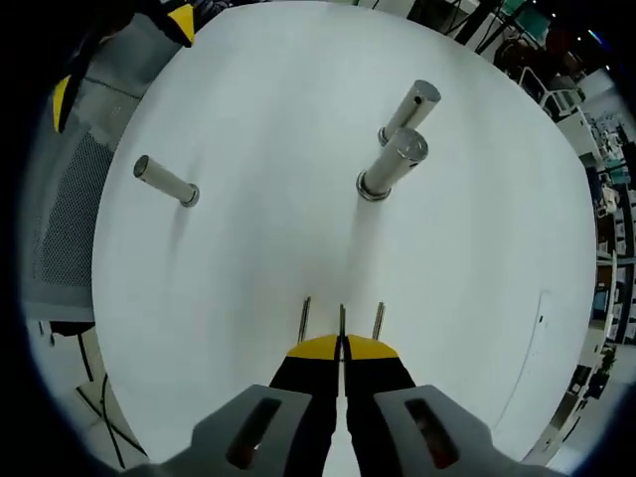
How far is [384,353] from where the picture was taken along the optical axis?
0.086m

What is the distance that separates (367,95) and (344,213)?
12.0cm

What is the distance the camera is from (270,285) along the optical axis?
138 mm

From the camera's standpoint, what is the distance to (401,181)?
15.7 centimetres

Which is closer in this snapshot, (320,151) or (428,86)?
(428,86)

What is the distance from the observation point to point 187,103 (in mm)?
139

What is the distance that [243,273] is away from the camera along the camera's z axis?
137 millimetres

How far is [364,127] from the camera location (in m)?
0.157

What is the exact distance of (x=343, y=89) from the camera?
0.158 meters

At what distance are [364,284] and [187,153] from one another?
0.181 meters

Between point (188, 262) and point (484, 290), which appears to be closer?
point (188, 262)

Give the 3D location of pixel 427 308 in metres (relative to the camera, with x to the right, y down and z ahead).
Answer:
(0.076, 0.052, 0.151)

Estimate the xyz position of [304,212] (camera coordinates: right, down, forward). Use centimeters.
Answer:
(-1.9, -2.2, 14.5)

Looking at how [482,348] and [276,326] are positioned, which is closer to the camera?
[276,326]

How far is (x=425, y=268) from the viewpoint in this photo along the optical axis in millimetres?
154

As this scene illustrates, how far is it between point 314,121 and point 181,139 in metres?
0.123

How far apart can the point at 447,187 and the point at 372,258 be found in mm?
97

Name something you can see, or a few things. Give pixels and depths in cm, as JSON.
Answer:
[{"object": "cotter pin", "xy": [341, 319], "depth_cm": 14.0}]
